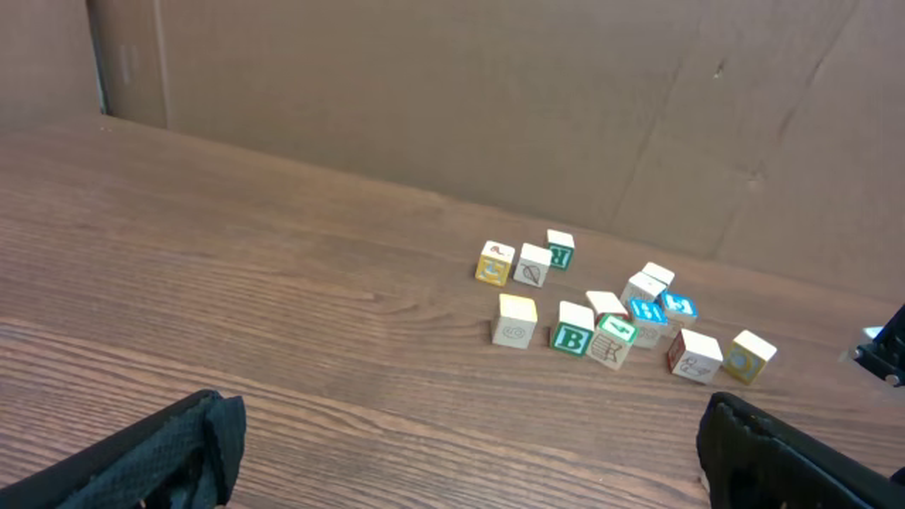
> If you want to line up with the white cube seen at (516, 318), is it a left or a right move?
right
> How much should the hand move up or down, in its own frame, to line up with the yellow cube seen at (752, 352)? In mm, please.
177 down
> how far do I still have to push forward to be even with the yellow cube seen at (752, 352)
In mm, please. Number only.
248
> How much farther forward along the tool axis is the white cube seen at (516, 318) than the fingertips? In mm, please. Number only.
238
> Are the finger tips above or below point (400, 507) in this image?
above
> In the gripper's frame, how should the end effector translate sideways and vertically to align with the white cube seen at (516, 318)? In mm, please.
50 to the right, then 135 down
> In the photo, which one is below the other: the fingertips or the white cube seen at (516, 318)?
the fingertips
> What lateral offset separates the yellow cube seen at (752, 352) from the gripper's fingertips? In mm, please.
259 to the right
